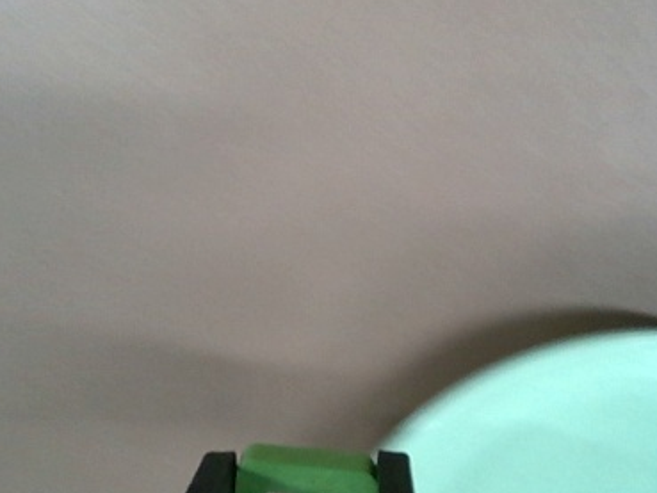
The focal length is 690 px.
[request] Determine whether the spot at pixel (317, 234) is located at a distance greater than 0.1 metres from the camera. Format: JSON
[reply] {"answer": true}
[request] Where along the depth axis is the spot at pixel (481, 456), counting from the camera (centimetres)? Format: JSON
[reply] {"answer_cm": 21.3}
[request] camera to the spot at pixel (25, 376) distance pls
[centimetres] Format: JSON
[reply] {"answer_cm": 22.5}
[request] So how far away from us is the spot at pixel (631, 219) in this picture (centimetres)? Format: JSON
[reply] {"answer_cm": 20.2}
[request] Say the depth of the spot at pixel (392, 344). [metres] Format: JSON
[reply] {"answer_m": 0.214}
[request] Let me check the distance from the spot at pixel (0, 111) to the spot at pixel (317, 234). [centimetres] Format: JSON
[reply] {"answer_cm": 10.3}
